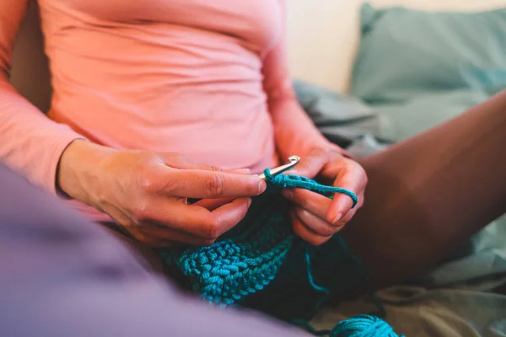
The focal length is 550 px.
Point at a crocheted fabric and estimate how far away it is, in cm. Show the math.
Pixel: (278, 265)
Opposite edges: (158, 250), (379, 302)
Apparent size = sqrt((379 - 158)^2 + (302 - 250)^2) = 227 px
Actual size ≈ 18.3 cm
Depth = focal length * actual size / apparent size = 550 * 18.3 / 227 = 44.3 cm
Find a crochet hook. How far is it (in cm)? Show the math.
Pixel: (272, 172)
Opposite edges: (188, 203), (299, 160)
Apparent size = sqrt((299 - 188)^2 + (203 - 160)^2) = 119 px
Actual size ≈ 9.4 cm
Depth = focal length * actual size / apparent size = 550 * 9.4 / 119 = 43.4 cm
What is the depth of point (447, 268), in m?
0.513
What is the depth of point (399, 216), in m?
0.496
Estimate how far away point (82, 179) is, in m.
0.399
